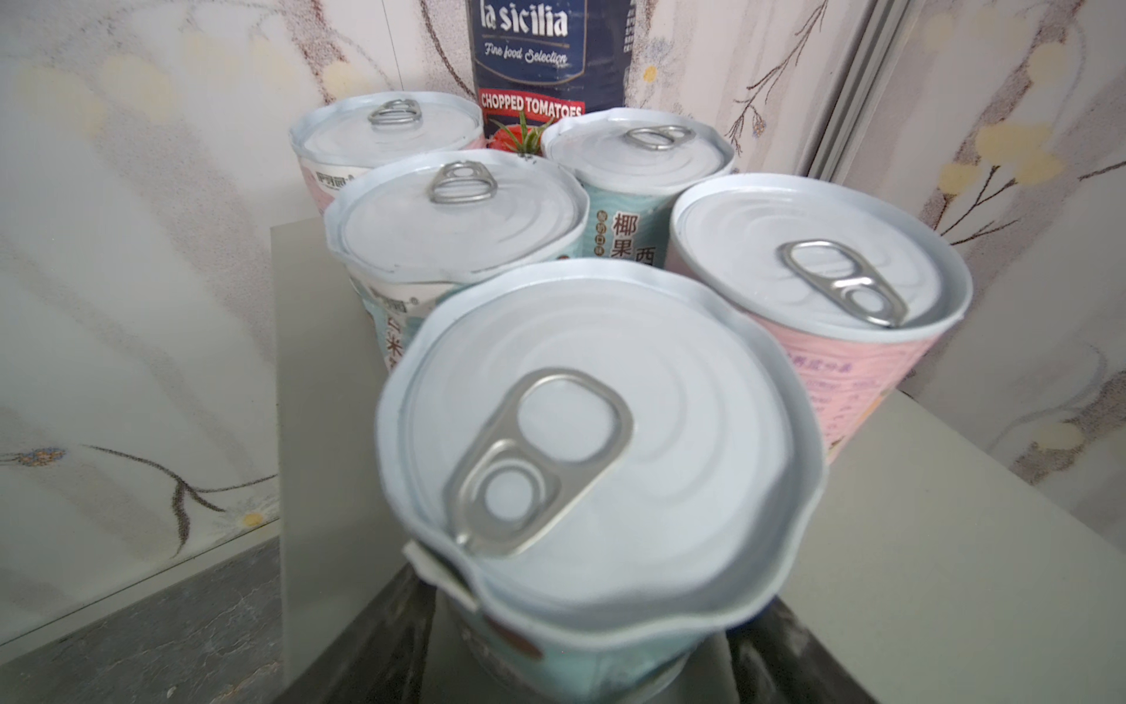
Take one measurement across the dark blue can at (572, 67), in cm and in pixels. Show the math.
Actual size ≈ 7.0 cm
Endpoints: (474, 67), (628, 67)
Apparent size = 628 - 474 = 154 px
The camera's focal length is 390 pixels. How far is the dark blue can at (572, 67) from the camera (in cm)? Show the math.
Depth = focal length · actual size / apparent size = 390 · 7.0 / 154 = 17.7 cm
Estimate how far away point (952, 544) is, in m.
0.113
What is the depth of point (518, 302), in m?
0.089
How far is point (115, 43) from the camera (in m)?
0.231
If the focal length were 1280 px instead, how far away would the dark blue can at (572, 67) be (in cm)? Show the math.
Depth = focal length · actual size / apparent size = 1280 · 7.0 / 154 = 58.2 cm
